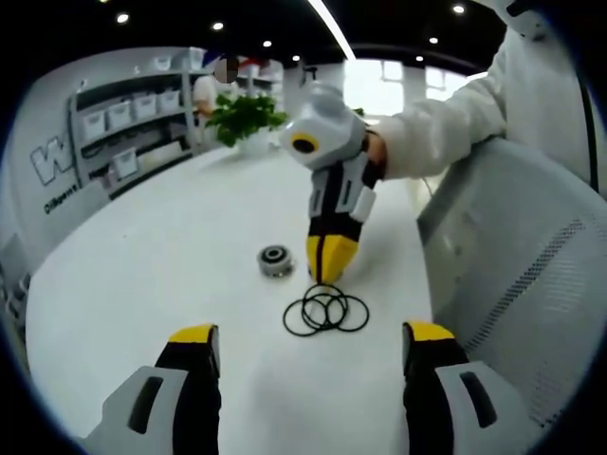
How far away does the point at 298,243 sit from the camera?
0.938ft

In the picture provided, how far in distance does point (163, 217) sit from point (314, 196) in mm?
389

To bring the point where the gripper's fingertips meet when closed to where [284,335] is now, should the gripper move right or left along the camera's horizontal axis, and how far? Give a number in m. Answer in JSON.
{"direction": "left", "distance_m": 0.025}

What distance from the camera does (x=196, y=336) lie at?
0.08 meters

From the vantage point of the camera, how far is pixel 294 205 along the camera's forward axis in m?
0.39

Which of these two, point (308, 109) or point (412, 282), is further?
point (412, 282)

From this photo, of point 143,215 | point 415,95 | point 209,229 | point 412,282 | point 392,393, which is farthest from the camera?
point 415,95

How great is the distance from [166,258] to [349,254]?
0.926ft

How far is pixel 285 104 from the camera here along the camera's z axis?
4162 millimetres

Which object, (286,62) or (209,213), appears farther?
(286,62)

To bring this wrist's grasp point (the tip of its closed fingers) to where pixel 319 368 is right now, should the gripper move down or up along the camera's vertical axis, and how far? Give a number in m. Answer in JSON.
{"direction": "down", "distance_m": 0.055}

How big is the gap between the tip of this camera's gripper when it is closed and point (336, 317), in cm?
7.7

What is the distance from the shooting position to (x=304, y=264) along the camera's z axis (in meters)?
0.25

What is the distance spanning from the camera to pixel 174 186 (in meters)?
0.60

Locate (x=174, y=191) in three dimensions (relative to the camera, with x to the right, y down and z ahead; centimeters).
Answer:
(-44.0, -13.8, 55.3)

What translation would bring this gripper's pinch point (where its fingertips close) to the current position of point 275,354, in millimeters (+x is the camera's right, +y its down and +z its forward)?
(-32, 49, 36)

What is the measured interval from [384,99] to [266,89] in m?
2.67

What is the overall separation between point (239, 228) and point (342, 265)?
20.7 cm

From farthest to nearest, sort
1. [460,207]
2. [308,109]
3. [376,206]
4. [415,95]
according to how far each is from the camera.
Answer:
[415,95] → [376,206] → [460,207] → [308,109]

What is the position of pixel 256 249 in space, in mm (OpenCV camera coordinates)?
(-72, 24, 278)

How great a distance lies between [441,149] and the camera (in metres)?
0.20

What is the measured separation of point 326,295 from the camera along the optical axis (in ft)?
0.68

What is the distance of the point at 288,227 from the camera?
0.32 metres

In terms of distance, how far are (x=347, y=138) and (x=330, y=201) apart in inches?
2.70

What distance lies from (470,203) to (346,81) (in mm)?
5007

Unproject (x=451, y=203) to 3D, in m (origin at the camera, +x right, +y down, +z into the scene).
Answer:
(0.235, -0.048, 0.265)
